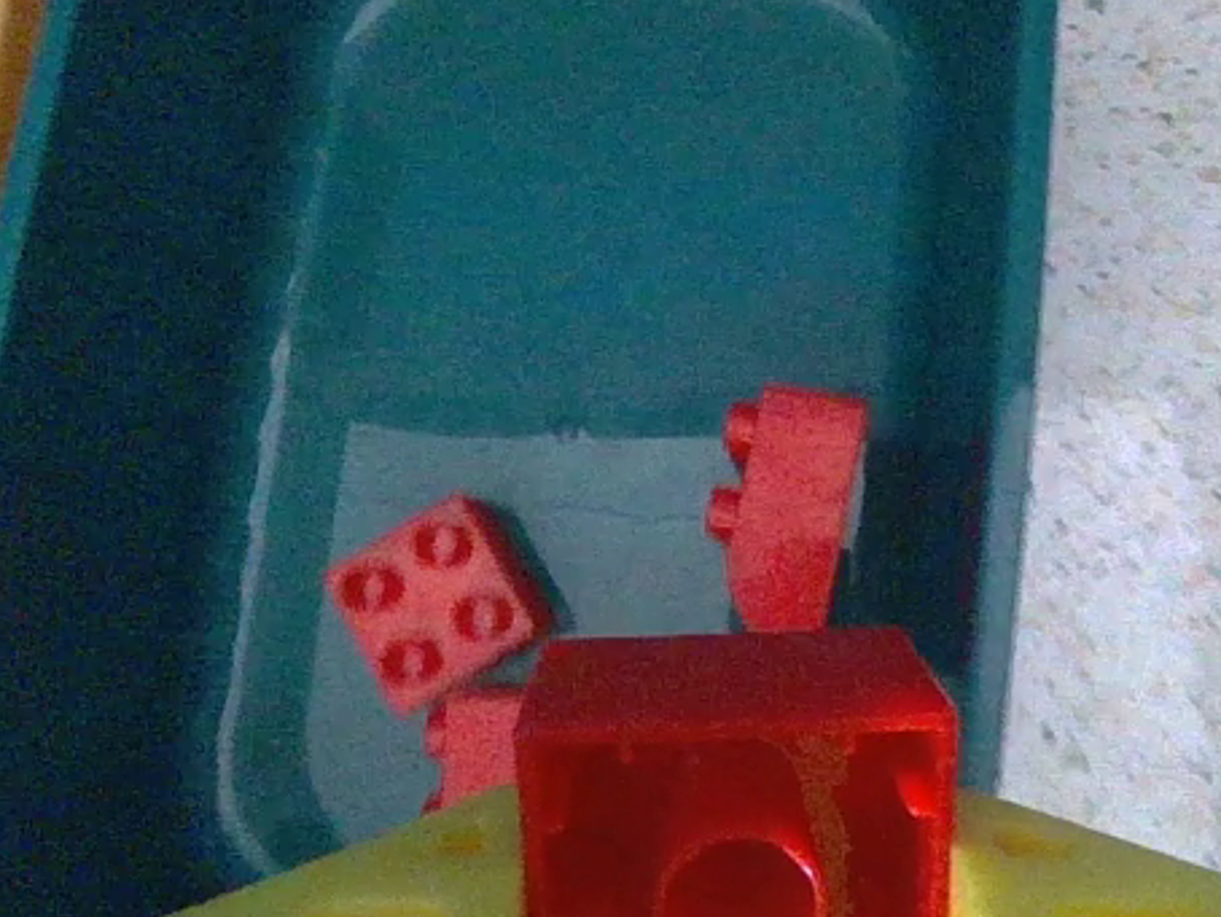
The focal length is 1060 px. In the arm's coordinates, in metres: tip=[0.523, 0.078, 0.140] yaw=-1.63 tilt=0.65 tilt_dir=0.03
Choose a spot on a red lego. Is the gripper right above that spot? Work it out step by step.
Red lego: at (735, 832)
Where the gripper would land: (740, 842)
Gap right in the image ≈ 0.001 m
Gap up in the image ≈ 0.005 m
Image right, in the arm's axes = (cos(yaw), sin(yaw)) = (cos(-1.63), sin(-1.63)) = (-0.059, -0.998)
Image up, in the arm's axes = (-sin(yaw), cos(yaw)) = (0.998, -0.059)
Move = gap right * image right + gap up * image up = 0.001 * (-0.059, -0.998) + 0.005 * (0.998, -0.059) = (0.005, -0.001) m
New position = tip + move = (0.523, 0.078) + (0.005, -0.001) = (0.528, 0.077) m
Distance to move = sqrt(0.005^2 + (-0.001)^2) = 0.005 m
Lined up (within 0.02 m)? 0.005 < 0.02, so yes
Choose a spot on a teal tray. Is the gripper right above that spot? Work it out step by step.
Teal tray: at (130, 334)
Where the gripper would land: (740, 842)
Gap right in the image ≈ -0.117 m
Gap up in the image ≈ 0.074 m
Image right, in the arm's axes = (cos(yaw), sin(yaw)) = (cos(-1.63), sin(-1.63)) = (-0.059, -0.998)
Image up, in the arm's axes = (-sin(yaw), cos(yaw)) = (0.998, -0.059)
Move = gap right * image right + gap up * image up = -0.117 * (-0.059, -0.998) + 0.074 * (0.998, -0.059) = (0.081, 0.112) m
New position = tip + move = (0.523, 0.078) + (0.081, 0.112) = (0.604, 0.190) m
Distance to move = sqrt(0.081^2 + 0.112^2) = 0.138 m
Lined up (within 0.02 m)? 0.138 >= 0.02, so no
